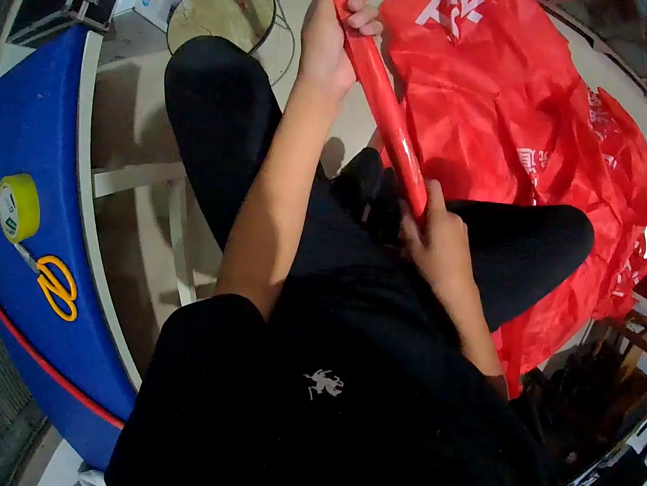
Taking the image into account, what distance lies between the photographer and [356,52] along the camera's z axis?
0.23m

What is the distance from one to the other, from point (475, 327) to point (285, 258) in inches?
9.60

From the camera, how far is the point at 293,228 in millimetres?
312

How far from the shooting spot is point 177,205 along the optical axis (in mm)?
733

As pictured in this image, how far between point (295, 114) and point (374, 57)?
3.85 inches

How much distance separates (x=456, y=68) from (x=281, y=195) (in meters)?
0.83

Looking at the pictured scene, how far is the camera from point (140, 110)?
0.82m

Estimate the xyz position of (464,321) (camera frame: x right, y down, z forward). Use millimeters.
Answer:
(165, 96, 302)

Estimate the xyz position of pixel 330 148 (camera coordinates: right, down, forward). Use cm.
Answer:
(2.1, -28.9, 84.8)

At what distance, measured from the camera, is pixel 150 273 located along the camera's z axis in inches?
38.32

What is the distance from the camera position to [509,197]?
0.88 m

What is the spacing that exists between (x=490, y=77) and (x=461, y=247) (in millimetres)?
818

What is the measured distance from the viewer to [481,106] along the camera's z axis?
74.9 cm

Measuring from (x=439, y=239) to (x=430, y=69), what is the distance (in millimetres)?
733

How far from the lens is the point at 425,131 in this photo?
0.77 m

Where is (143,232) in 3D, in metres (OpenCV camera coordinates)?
(-0.689, -0.025, 0.938)

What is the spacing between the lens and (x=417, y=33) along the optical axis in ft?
2.45

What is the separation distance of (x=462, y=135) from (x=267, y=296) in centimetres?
78.0
